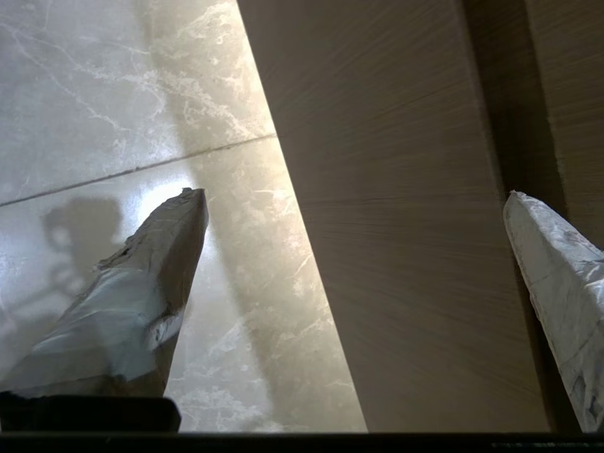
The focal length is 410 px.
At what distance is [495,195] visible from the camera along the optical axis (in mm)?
195

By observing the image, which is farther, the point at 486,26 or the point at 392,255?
the point at 392,255

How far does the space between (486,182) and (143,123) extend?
0.477m

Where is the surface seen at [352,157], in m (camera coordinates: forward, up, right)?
(0.299, 0.051, 0.037)

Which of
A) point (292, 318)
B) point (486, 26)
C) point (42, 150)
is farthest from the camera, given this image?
point (292, 318)

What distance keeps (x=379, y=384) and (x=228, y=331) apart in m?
0.280

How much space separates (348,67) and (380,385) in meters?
0.279

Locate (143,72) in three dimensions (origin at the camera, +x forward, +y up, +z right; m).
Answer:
(0.547, 0.204, -0.208)

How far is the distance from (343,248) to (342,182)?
6.5cm

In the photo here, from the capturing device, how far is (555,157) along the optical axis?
162mm

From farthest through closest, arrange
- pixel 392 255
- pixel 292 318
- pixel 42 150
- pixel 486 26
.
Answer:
pixel 292 318 > pixel 42 150 > pixel 392 255 > pixel 486 26

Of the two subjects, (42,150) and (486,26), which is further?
(42,150)

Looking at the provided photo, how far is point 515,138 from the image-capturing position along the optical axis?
0.178 m

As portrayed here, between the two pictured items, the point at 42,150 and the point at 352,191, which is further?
the point at 42,150

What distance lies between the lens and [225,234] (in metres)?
0.589

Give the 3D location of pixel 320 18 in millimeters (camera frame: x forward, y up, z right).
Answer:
(278, 143, 13)

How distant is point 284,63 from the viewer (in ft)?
1.133

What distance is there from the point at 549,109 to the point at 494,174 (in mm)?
41

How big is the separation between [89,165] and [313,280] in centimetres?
34.9

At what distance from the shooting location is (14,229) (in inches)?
19.72

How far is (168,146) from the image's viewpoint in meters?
0.560

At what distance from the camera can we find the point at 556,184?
0.165 meters

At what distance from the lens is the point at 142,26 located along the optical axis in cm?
54.6
